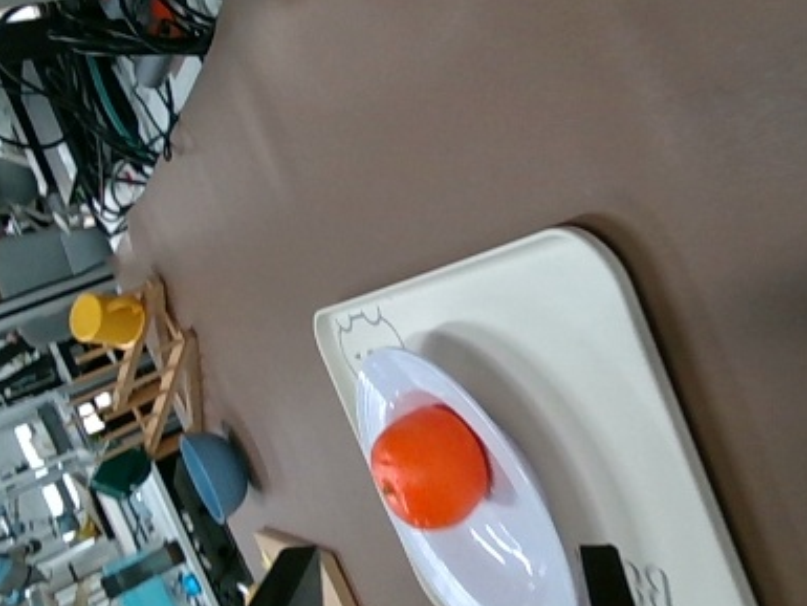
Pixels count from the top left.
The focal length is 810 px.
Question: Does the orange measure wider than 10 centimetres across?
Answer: no

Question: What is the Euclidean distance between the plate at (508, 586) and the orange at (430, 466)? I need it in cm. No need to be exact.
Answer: roughly 13 centimetres

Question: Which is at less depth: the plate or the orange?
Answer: the orange

